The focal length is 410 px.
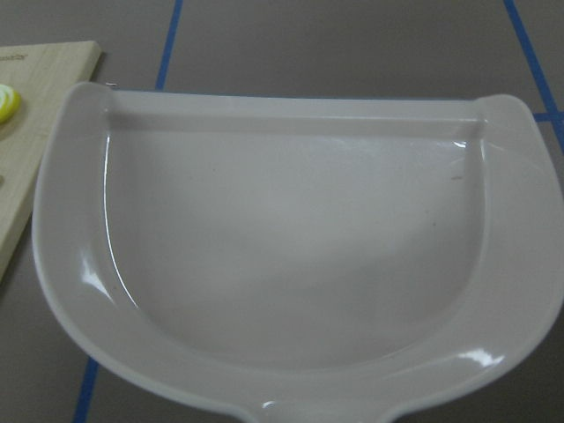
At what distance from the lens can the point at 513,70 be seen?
0.411 meters

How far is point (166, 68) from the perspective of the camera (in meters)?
0.485

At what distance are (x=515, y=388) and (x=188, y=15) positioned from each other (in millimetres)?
529

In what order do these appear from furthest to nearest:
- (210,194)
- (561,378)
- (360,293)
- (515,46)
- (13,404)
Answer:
(515,46) > (13,404) > (561,378) > (210,194) > (360,293)

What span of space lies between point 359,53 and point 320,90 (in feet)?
0.220

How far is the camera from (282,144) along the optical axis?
246mm

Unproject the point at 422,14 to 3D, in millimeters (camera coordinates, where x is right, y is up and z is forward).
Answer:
(161, 229, 469)

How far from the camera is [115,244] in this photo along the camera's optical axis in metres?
0.227

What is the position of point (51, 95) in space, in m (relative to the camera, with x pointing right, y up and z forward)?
(-0.262, 0.134, 0.464)

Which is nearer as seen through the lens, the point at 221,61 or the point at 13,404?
the point at 13,404

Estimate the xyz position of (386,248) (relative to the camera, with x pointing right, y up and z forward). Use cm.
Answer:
(5.7, -1.9, 22.4)

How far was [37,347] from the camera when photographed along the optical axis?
0.337 metres

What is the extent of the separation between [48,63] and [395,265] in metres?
0.487

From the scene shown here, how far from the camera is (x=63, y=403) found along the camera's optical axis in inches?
12.30

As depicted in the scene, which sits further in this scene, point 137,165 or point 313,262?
point 137,165

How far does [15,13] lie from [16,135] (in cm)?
26.8

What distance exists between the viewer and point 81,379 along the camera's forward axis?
0.319 meters

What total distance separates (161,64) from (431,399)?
456 mm

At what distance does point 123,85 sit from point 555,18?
19.09 inches

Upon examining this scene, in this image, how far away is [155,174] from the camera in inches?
9.53

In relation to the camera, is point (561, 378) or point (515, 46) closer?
point (561, 378)

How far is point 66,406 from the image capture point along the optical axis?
1.020 feet

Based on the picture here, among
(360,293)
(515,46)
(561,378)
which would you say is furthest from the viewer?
(515,46)
